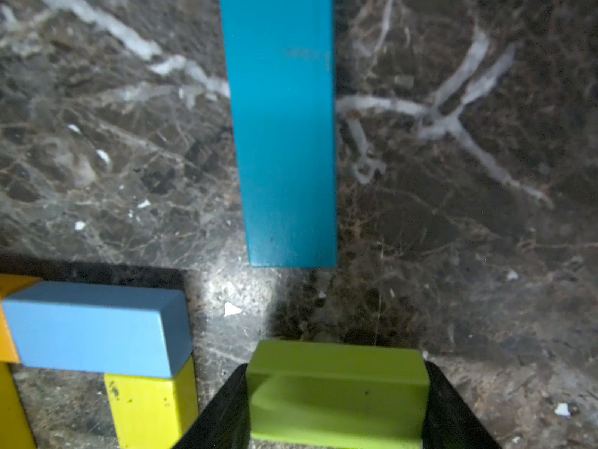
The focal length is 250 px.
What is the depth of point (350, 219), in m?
0.092
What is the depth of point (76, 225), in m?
0.099
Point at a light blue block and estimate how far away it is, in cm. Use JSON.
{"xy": [93, 327], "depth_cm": 9.3}
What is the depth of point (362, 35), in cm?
7.7
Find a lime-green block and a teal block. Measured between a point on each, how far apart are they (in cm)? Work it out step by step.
Lime-green block: pixel (336, 393), depth ≈ 8.1 cm
Teal block: pixel (283, 131), depth ≈ 7.2 cm
Gap across the image ≈ 7.6 cm
Depth gap = 8.1 − 7.2 = 0.9 cm
Distance = √(gap across the image² + depth gap²) = √(7.6² + 0.9²) = 7.7 cm
